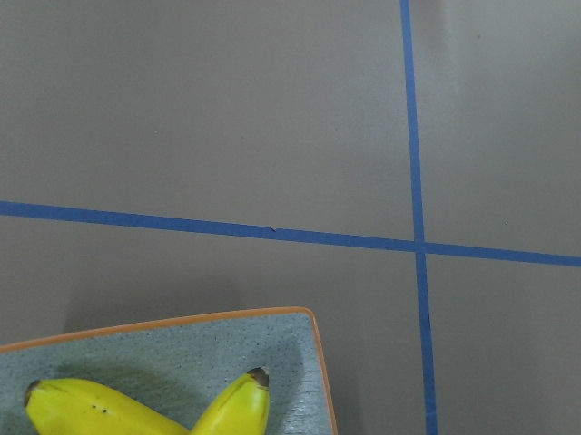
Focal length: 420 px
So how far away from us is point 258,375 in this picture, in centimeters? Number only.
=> 22.5
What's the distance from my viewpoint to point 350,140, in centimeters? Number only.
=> 38.9
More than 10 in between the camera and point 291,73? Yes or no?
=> yes
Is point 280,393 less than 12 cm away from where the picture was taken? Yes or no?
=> no
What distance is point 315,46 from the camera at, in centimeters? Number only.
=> 40.6
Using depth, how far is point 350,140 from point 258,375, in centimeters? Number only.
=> 23.9
